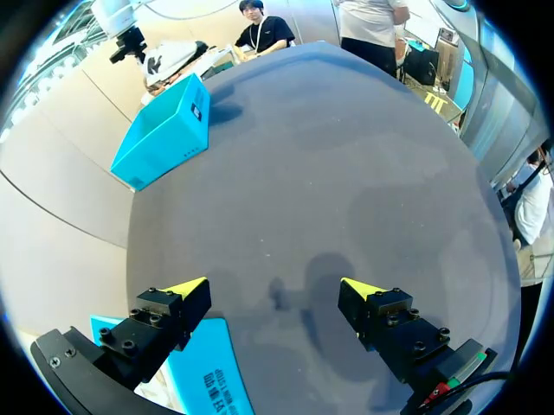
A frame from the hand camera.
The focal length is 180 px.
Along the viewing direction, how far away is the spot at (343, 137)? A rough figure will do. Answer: 13 in
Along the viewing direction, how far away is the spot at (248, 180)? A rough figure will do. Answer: 14 in
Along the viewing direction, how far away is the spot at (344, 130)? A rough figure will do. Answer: 14 in
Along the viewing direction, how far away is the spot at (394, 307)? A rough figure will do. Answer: 2 in
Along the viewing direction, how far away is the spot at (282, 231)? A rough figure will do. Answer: 12 in
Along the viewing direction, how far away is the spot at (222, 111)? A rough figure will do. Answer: 20 in
